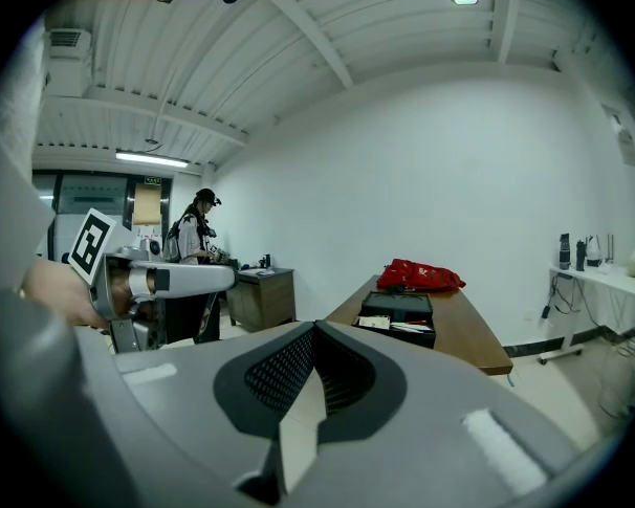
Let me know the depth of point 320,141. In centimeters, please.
147.4 cm
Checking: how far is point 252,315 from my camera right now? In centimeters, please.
156.2 cm
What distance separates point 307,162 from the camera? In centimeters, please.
158.1 cm
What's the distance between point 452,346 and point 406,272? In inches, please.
24.3 in
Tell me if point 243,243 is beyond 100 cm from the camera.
yes
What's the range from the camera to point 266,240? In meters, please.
2.027 m
